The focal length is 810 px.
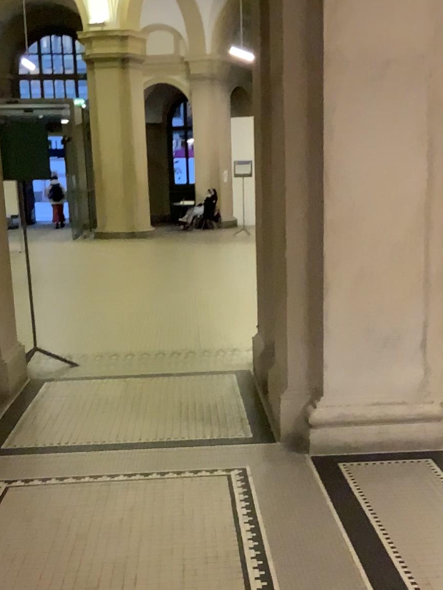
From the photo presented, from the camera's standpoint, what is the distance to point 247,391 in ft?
16.3

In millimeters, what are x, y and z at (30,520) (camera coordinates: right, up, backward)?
(-803, -949, -3393)

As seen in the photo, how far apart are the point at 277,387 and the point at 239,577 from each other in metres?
1.85

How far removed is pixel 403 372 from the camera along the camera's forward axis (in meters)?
4.20

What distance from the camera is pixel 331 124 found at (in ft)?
13.0

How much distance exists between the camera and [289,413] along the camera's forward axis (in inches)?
169

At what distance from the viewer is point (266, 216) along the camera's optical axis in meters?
4.78

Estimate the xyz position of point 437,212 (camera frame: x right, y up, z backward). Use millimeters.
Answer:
(1127, 430, -4210)

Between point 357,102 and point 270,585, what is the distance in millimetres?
2329

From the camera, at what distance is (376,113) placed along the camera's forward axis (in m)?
3.97

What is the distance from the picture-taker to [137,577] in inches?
113

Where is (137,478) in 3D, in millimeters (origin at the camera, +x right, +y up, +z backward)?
(-402, -874, -3831)

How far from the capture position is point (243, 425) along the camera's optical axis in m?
4.58

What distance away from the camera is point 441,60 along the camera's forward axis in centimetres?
407
